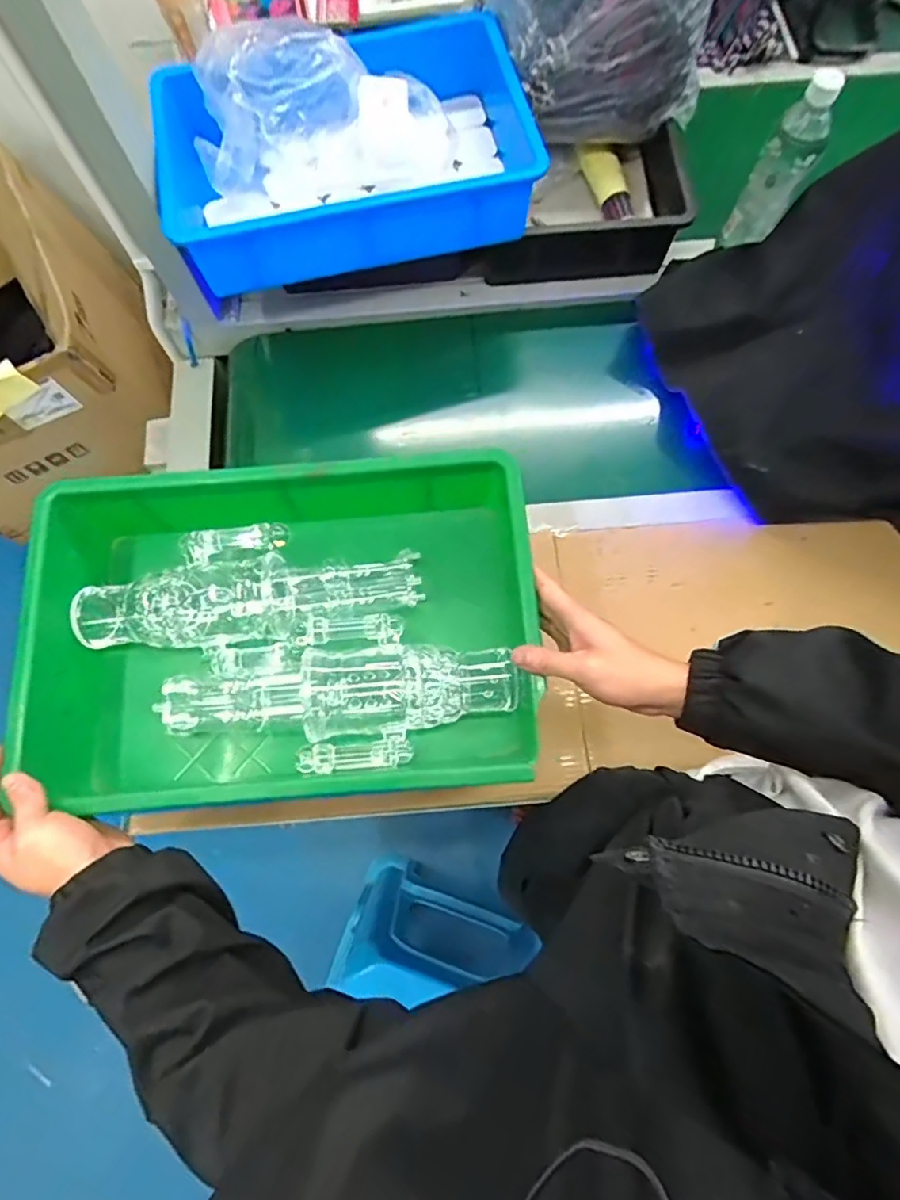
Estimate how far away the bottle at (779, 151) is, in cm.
66.8
